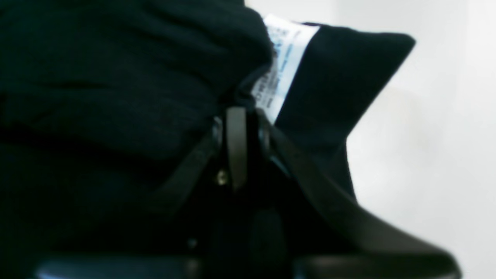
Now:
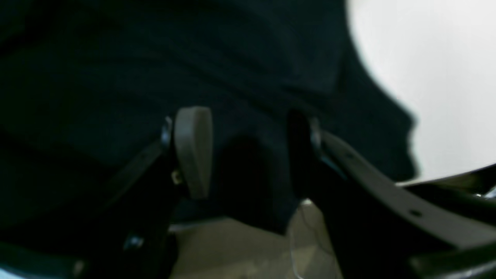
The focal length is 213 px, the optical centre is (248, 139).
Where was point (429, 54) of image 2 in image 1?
[481, 210]
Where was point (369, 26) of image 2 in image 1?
[402, 165]
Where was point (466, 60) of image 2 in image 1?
out of view
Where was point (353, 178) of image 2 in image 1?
on the gripper
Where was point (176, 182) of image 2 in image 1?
on the gripper
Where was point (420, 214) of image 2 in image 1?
on the gripper
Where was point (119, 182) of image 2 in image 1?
on the gripper
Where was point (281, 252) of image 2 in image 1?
out of view
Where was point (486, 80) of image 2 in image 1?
out of view
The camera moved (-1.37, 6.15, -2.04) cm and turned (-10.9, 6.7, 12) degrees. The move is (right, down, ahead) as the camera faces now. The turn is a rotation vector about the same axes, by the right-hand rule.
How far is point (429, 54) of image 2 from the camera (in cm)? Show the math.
Match in image 1: (481, 210)
Lens distortion: too large to triangulate
Depth ≈ 18.1 cm
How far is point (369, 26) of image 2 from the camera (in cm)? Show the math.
Match in image 1: (402, 165)
Lens distortion: small
With the camera's turn undone = (402, 165) rotated by (10.9, -6.7, -12) degrees = (366, 96)
Disparity in y = 96 − 26 = 70 px
Pixels from centre = 96 − 139 = -43 px
Depth = (focal length × move down − pixels from centre × move ahead) / disparity = (213 × 6.15 − (-43) × (-2.04)) / 70 = (1309.95 − 87.72) / 70 = 1222.23 / 70 = 17.5 cm
